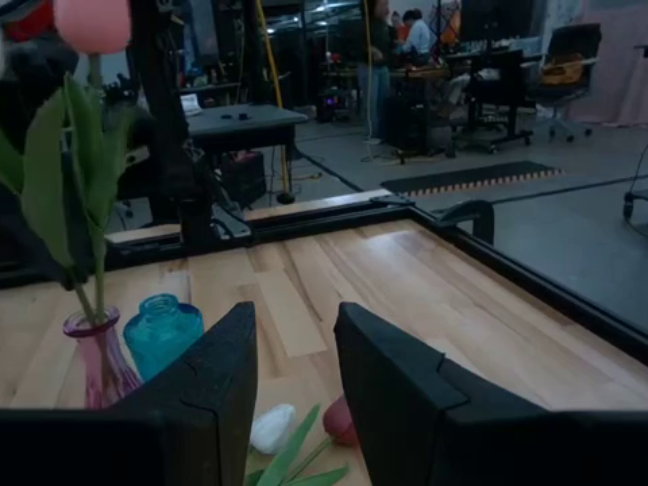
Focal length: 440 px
fingertips past the green stem at x=328, y=440 after moving the gripper 13 inches forward? Yes.
Moving the gripper 3.1 inches ahead, are its fingertips carried past the leaf at x=286, y=451? No.
Which lateral direction should the end effector move to line up with the green stem at x=328, y=440? Right.
